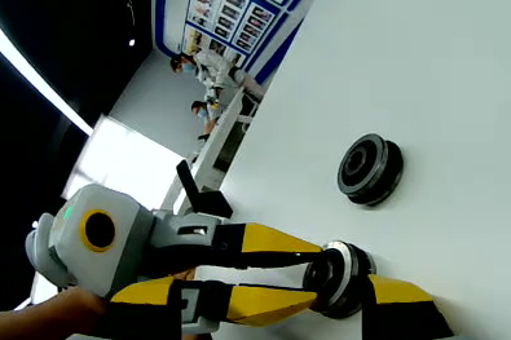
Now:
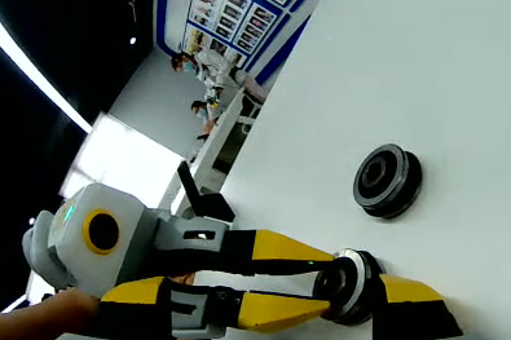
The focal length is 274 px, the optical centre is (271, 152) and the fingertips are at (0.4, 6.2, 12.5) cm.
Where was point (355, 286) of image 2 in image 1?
[342, 277]
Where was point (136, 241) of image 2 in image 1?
[133, 238]
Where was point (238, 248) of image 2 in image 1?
[228, 242]
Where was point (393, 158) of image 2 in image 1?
[374, 147]
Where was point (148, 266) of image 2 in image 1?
[145, 263]
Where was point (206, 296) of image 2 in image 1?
[198, 290]
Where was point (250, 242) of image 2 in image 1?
[240, 235]
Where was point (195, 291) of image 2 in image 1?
[190, 286]
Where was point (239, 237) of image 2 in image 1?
[230, 230]
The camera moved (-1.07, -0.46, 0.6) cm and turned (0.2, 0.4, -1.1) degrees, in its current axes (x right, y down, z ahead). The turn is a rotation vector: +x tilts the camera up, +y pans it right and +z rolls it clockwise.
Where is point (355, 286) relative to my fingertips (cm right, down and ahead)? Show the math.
Same point in image 1: (342, 277)
Lens distortion: too large to triangulate
Estimated depth ≈ 11.9 cm
Right of the camera ≈ 4.1 cm
Down from the camera ≈ 6.6 cm
From the fingertips = (right, down, depth) − fingertips = (4.1, 6.6, 11.9) − (0.4, 6.2, 12.5) = (3.7, 0.4, -0.6) cm
Between the fingers? maybe
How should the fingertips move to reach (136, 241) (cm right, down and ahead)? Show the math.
Same point in image 1: (133, 238)
Lens distortion: too large to triangulate
Estimated depth ≈ 14.1 cm
Right of the camera ≈ -7.9 cm
Down from the camera ≈ 5.2 cm
From the fingertips = (right, down, depth) − fingertips = (-7.9, 5.2, 14.1) − (0.4, 6.2, 12.5) = (-8.3, -1.0, 1.6) cm
Between the fingers? no
